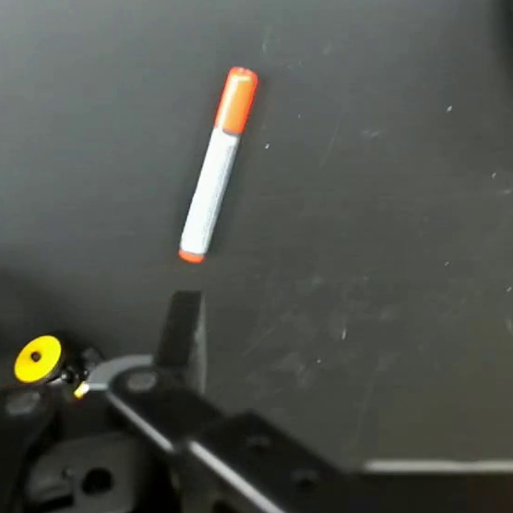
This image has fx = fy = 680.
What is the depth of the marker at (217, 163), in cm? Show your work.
Actual size: about 13.2 cm
Opposite edges: (189, 262), (246, 68)
Apparent size = sqrt((246 - 189)^2 + (262 - 68)^2) = 202 px
Distance = focal length * actual size / apparent size = 680 * 13.2 / 202 = 44.4 cm
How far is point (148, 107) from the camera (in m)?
0.419
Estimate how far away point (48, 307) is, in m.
0.470
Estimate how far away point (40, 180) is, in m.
0.431
